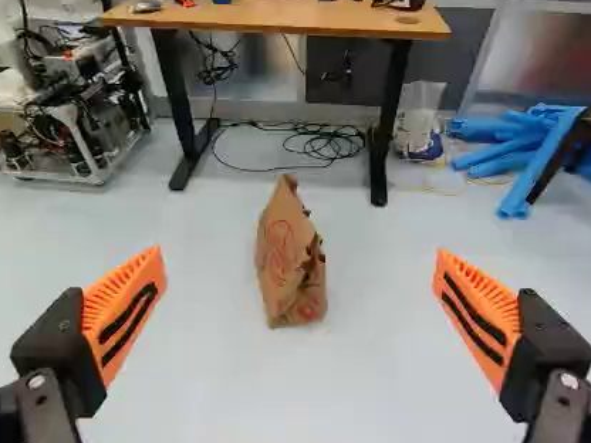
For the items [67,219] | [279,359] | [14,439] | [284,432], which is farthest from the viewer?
[67,219]

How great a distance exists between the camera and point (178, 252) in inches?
50.16

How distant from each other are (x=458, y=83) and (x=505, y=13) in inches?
13.44

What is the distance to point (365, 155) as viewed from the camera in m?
1.663

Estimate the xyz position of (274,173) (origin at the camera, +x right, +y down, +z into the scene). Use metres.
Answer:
(-0.098, -0.223, 1.569)

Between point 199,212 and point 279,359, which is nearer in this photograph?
point 279,359

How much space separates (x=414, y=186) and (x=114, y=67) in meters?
1.413

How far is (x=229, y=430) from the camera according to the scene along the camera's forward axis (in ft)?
2.942

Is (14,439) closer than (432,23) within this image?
Yes

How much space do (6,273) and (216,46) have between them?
1231 mm

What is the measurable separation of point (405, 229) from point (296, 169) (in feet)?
1.857

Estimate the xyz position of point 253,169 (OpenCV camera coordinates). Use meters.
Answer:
(-0.200, -0.247, 1.592)

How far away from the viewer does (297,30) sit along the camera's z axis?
3.148 feet

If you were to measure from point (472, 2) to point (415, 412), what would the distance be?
156.7cm

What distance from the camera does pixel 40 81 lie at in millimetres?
1263

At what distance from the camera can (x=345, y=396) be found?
3.110ft

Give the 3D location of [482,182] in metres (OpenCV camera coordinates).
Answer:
(0.852, -0.180, 1.537)

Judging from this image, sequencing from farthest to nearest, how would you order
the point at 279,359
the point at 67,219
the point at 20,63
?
the point at 67,219, the point at 20,63, the point at 279,359

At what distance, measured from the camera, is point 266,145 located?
5.666 ft

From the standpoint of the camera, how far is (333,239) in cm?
130.9

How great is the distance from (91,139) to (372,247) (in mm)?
1214

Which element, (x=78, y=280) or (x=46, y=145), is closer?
(x=78, y=280)

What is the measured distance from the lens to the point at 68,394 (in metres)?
0.113
